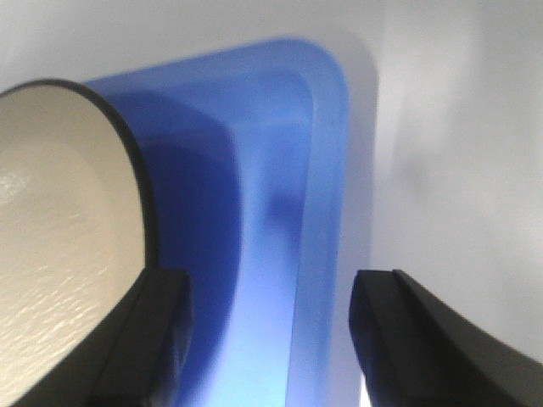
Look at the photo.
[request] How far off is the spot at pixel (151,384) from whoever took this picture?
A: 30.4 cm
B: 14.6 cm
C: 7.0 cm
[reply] C
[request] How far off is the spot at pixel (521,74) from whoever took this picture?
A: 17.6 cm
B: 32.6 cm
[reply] A
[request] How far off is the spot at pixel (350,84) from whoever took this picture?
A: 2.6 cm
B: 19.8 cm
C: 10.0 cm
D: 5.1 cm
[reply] B
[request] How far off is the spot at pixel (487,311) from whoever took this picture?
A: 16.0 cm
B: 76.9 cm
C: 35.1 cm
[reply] A
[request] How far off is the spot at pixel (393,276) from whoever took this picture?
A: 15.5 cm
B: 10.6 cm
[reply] B
